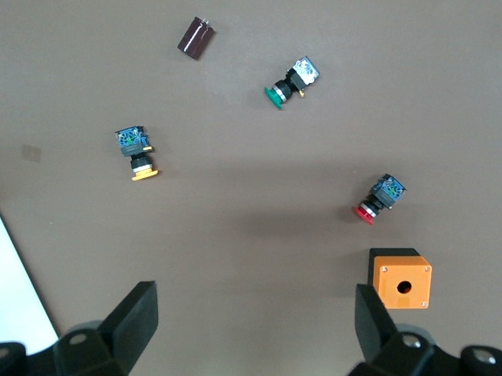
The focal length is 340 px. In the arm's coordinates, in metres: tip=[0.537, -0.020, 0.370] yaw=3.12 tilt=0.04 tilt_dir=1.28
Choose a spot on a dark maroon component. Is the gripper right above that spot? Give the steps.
Dark maroon component: at (196, 37)
Where the gripper would land: (274, 169)
Gap right in the picture ≈ -0.106 m
Gap up in the picture ≈ 0.194 m
Picture right, in the arm's axes = (cos(yaw), sin(yaw)) = (cos(3.12), sin(3.12)) = (-1.000, 0.022)
Picture up, in the arm's axes = (-sin(yaw), cos(yaw)) = (-0.022, -1.000)
Move = gap right × picture right + gap up × picture up = -0.106 × (-1.000, 0.022) + 0.194 × (-0.022, -1.000) = (0.102, -0.196) m
Target = tip + move = (0.537, -0.020) + (0.102, -0.196) = (0.639, -0.216) m
Distance to move = √(0.102² + (-0.196)²) = 0.221 m
Lined up (within 0.02 m)? 0.221 ≥ 0.02, so no
